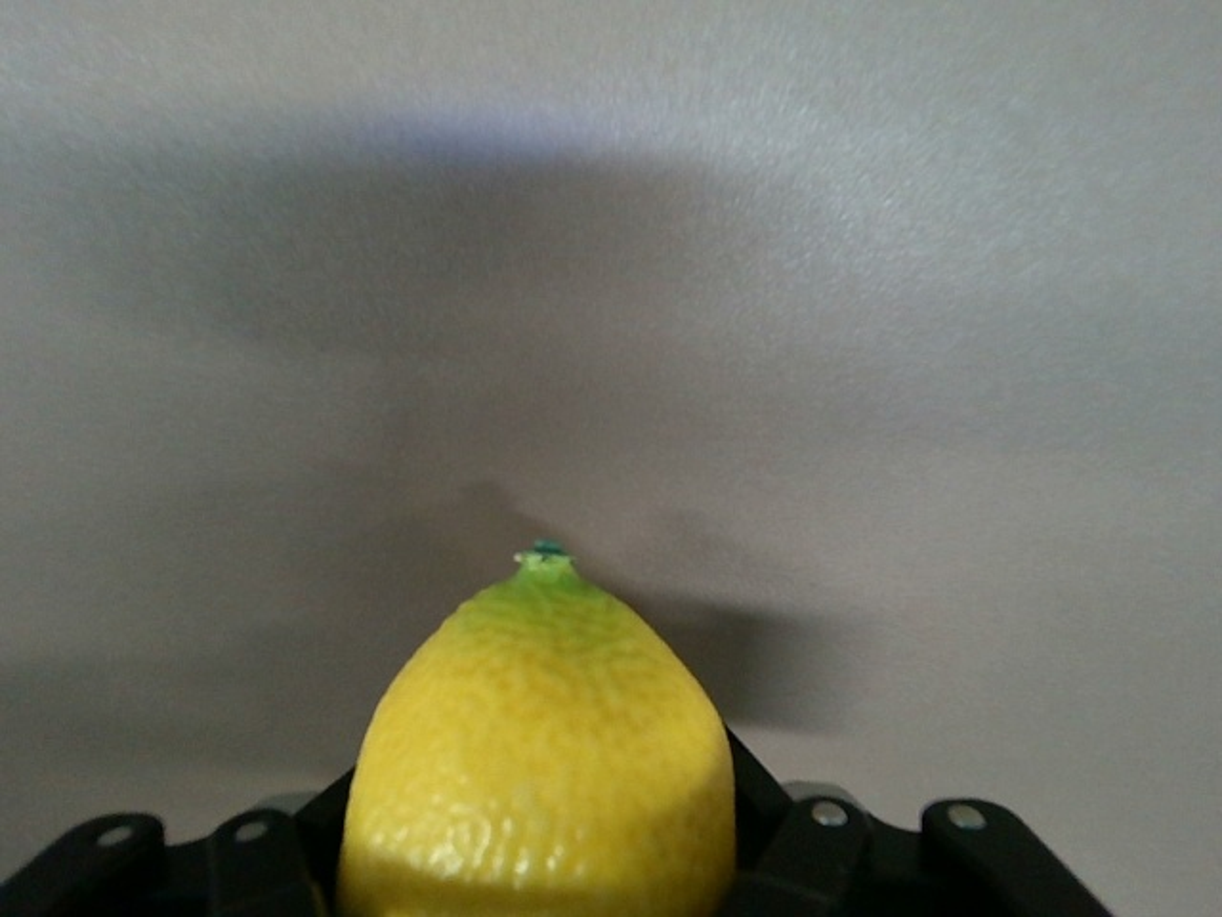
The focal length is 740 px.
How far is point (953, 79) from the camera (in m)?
0.12
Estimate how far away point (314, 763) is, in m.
0.17
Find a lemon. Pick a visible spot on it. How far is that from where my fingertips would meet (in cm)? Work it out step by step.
Where the fingertips would meet: at (567, 730), depth: about 16.4 cm
Lemon: at (545, 772), depth: about 9.3 cm
Ahead = object depth - fingertip depth = 9.3 - 16.4 = -7.1 cm
Right of the fingertips: about 0.2 cm
Down from the fingertips: about -2.1 cm
Distance = sqrt(ahead^2 + right^2 + down^2) = sqrt((-7.1)^2 + 0.2^2 + (-2.1)^2) = 7.4 cm
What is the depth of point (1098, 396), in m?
0.14
